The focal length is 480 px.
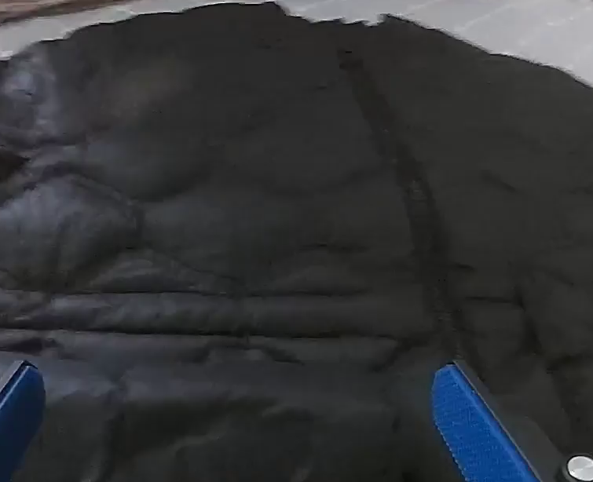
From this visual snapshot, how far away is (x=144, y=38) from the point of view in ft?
1.236

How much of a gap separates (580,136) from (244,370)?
0.374 meters

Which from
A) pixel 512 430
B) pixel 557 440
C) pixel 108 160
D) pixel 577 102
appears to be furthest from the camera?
pixel 577 102

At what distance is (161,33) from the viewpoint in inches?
15.13

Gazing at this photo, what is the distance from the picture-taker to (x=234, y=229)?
0.248 meters

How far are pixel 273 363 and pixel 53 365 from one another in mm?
90

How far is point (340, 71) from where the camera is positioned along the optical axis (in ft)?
1.286

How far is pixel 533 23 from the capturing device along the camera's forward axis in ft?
1.990

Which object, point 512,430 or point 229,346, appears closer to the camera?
point 512,430

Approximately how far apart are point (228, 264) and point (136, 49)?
0.765 feet

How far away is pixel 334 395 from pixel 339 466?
0.026 metres

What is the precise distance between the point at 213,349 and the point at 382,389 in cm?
7.3

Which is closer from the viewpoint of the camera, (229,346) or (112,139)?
(229,346)

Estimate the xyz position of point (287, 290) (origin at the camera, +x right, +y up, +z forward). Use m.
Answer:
(-0.004, -0.024, 0.230)

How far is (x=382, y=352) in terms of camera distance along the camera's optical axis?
8.47 inches

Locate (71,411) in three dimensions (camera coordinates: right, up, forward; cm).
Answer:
(-7.2, -5.7, 14.0)

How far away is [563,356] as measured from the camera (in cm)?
22.6

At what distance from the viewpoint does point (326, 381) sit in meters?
0.172

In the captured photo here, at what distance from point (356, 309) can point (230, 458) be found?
10.4cm

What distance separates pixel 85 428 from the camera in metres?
0.139

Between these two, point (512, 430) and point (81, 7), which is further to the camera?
point (81, 7)

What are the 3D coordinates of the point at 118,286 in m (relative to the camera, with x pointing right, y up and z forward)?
(-0.081, -0.022, 0.212)

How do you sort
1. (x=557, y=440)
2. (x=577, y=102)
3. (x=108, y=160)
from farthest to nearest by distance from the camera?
(x=577, y=102), (x=108, y=160), (x=557, y=440)
